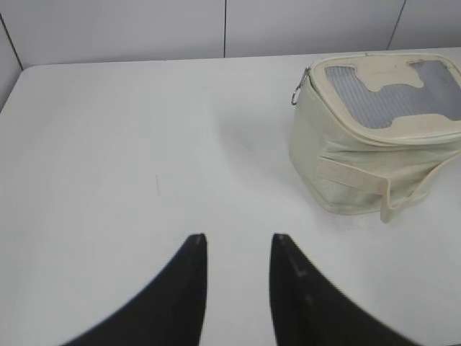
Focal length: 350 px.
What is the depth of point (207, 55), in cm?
73.2
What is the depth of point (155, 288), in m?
0.083
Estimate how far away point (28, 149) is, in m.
0.531
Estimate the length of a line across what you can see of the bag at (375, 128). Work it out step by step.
Real size ≈ 20.0 cm
Opposite edges: (375, 52), (375, 211)
Size in pixels = 211 − 52 = 159 px
